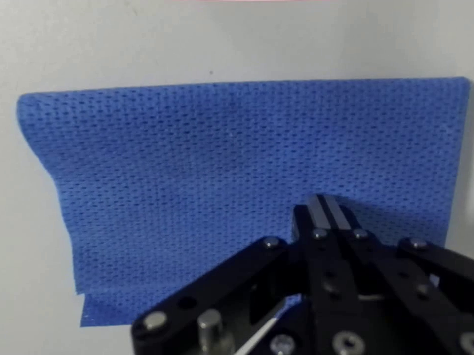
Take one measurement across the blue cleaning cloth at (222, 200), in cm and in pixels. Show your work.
Physical span ≈ 19.1 cm
Opposite edges: (62, 209), (454, 187)
Span in pixels = sqrt((454 - 62)^2 + (209 - 187)^2) = 393 px
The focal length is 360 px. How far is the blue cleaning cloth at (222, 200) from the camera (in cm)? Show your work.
Distance = focal length * physical span / span in pixels = 360 * 19.1 / 393 = 17.5 cm
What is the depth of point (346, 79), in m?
0.17
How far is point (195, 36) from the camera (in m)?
0.16
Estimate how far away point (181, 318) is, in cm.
8.5
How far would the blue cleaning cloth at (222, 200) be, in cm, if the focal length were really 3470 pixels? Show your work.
Distance = focal length * physical span / span in pixels = 3470 * 19.1 / 393 = 168.6 cm
